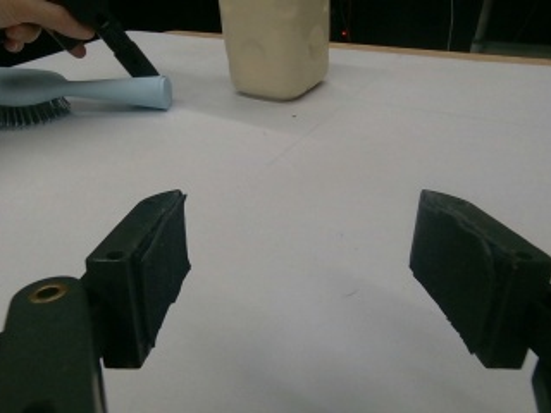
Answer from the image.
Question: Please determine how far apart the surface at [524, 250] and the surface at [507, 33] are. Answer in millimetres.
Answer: Close to 1710 millimetres.

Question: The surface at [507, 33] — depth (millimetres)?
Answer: Roughly 1415 millimetres.

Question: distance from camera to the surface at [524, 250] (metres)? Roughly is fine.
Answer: That's 0.07 metres.

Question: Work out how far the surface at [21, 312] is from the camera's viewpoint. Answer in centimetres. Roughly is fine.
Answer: Roughly 6 centimetres.

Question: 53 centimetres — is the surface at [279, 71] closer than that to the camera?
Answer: Yes

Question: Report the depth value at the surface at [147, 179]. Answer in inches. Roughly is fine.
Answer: Estimated at 10 inches.

